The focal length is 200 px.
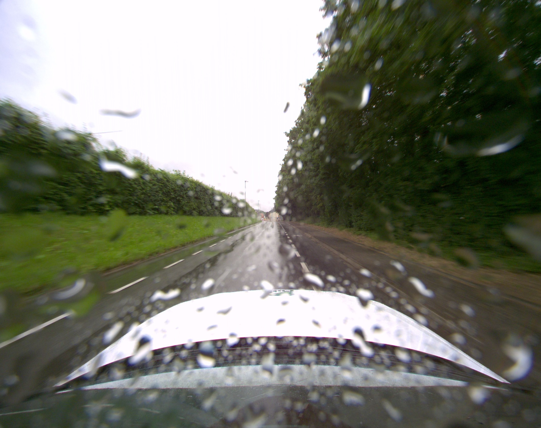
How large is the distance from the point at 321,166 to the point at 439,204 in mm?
7117

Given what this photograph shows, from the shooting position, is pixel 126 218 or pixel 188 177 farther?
pixel 188 177

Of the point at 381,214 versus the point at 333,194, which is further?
the point at 333,194

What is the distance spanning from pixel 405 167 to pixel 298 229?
14.7 m

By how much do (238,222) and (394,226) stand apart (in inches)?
982

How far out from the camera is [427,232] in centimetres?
654

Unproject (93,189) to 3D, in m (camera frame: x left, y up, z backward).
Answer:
(7.60, 0.97, -8.50)

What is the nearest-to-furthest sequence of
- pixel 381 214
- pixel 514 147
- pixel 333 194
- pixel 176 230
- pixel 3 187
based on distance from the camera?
pixel 514 147, pixel 3 187, pixel 381 214, pixel 176 230, pixel 333 194

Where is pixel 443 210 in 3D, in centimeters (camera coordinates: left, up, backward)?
(-492, 8, -588)

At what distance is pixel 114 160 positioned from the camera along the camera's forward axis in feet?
31.6

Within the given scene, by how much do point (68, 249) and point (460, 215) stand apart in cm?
1078

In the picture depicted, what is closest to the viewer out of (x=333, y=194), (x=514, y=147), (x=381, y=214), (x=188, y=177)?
(x=514, y=147)

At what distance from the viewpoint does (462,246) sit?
5546 millimetres

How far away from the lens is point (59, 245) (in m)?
5.55

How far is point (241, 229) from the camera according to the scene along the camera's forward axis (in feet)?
89.0

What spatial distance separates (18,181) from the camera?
20.8 ft

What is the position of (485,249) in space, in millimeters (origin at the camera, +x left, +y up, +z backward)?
(-5156, -873, -4935)

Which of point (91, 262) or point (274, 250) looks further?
point (274, 250)

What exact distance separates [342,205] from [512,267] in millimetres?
10601

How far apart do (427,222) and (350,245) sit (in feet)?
10.6

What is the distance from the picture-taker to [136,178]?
11.2 m

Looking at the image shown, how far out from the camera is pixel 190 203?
1858cm

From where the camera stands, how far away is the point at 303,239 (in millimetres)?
12350
